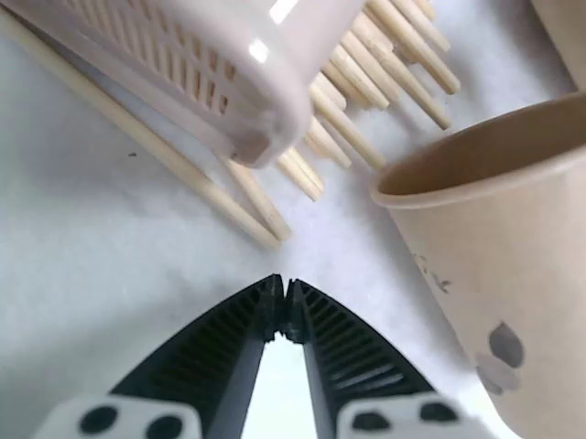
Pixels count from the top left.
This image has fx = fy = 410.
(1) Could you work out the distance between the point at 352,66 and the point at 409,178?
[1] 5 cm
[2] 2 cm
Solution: [1] 5 cm
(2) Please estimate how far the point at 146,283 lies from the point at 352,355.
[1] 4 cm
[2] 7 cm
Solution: [2] 7 cm
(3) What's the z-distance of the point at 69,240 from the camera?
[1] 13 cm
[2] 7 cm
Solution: [1] 13 cm
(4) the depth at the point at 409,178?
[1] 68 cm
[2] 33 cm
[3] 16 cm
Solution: [3] 16 cm
